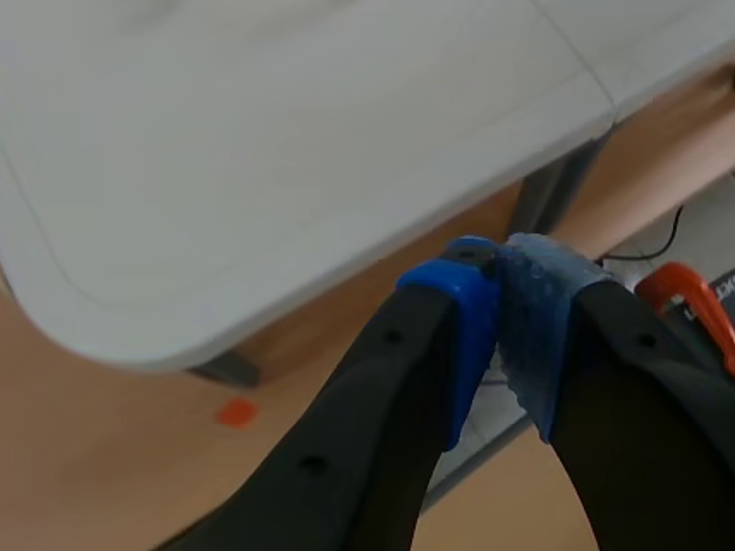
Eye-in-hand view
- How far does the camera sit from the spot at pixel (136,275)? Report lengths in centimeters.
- It's 29.7 cm away.
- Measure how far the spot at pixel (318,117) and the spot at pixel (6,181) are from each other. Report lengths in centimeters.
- About 13.8 cm apart.
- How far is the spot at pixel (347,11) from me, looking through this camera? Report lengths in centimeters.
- Roughly 32.8 cm.
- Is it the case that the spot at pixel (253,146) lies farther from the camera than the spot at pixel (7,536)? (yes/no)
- No
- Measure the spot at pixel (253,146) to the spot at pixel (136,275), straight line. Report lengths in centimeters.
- roughly 7.6 cm
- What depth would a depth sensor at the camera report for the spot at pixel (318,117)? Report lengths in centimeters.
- About 31.4 cm.
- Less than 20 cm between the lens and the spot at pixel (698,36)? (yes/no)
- No
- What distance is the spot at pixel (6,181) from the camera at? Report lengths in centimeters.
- The camera is 30.9 cm from the spot at pixel (6,181).
